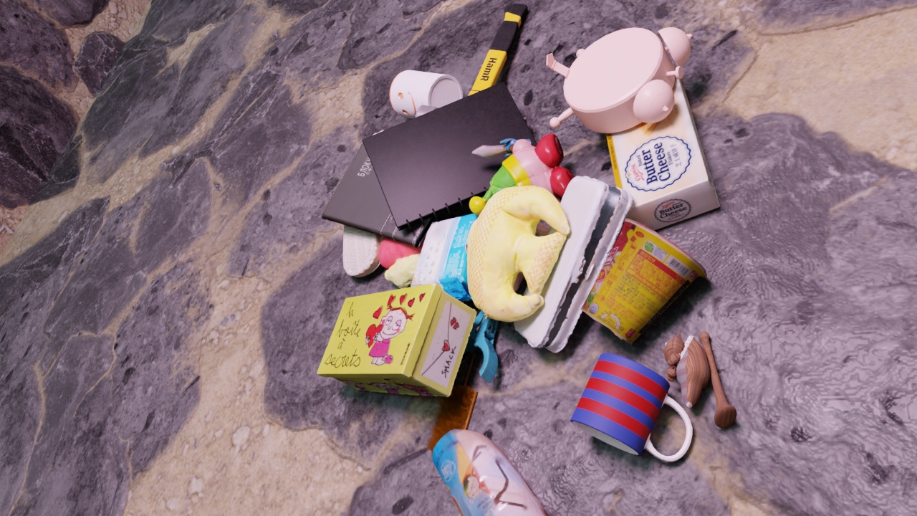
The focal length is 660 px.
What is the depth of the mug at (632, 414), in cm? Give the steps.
Opposite edges: (585, 386), (693, 436)
Real span ≈ 11.8 cm
Apparent span = √((693 − 585)² + (436 − 386)²) = 119 px
Distance = focal length × real span / apparent span = 660 × 11.8 / 119 = 65.4 cm
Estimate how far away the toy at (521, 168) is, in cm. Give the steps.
Opposite edges: (470, 198), (573, 177)
Real span ≈ 14.1 cm
Apparent span = √((573 − 470)² + (198 − 177)²) = 105 px
Distance = focal length × real span / apparent span = 660 × 14.1 / 105 = 88.6 cm
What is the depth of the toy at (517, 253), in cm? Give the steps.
Opposite edges: (517, 186), (517, 321)
Real span ≈ 16.4 cm
Apparent span = 321 − 186 = 135 px
Distance = focal length × real span / apparent span = 660 × 16.4 / 135 = 80.2 cm
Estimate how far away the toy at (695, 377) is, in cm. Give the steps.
Opposite edges: (689, 335), (722, 428)
Real span ≈ 9.9 cm
Apparent span = √((722 − 689)² + (428 − 335)²) = 99 px
Distance = focal length × real span / apparent span = 660 × 9.9 / 99 = 66.0 cm
